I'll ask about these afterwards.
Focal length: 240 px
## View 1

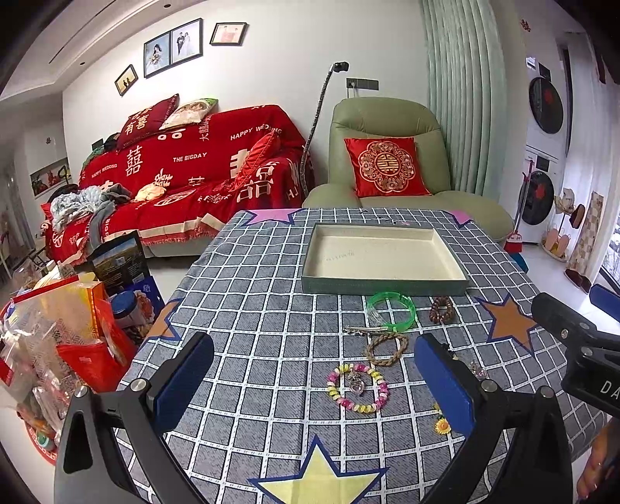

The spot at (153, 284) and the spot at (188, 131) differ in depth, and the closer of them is the spot at (153, 284).
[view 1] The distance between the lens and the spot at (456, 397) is 6cm.
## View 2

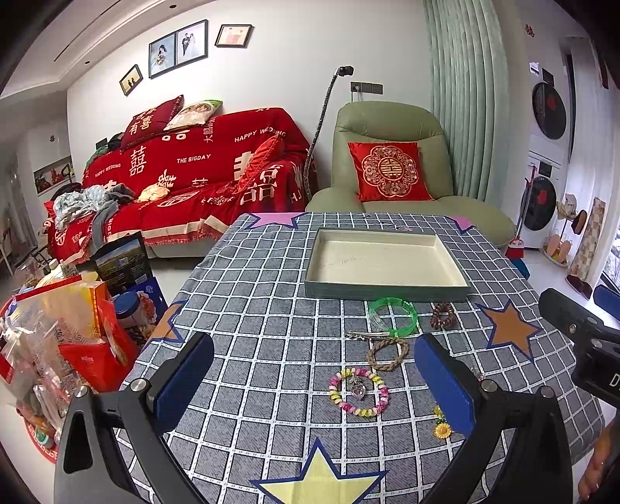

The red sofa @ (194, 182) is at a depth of 156cm.
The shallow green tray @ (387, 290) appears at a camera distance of 37cm.
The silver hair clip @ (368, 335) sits 32cm from the camera.
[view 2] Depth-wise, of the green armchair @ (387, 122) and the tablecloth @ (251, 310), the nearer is the tablecloth.
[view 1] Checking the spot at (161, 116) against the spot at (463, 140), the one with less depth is the spot at (463, 140).
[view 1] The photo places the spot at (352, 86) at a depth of 147cm.
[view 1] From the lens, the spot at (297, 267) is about 46cm away.
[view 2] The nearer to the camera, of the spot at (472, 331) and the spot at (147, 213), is the spot at (472, 331).
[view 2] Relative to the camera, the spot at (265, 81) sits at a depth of 147cm.
